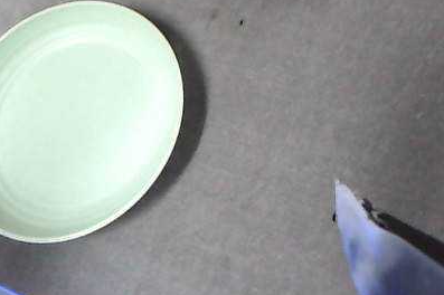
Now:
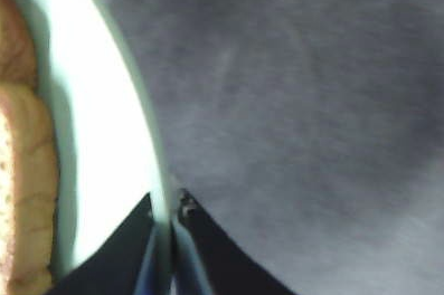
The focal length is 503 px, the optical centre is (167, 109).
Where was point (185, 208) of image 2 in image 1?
on the gripper
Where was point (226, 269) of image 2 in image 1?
on the gripper
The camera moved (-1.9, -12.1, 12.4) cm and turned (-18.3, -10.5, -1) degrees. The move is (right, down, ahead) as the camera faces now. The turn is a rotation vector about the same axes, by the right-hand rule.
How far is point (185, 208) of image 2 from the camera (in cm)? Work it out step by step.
Same point in image 1: it moves with the camera, so can't triangulate
Depth by eye ≈ 11.8 cm
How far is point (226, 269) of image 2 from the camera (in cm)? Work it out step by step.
Same point in image 1: it moves with the camera, so can't triangulate
Depth by eye ≈ 9.1 cm
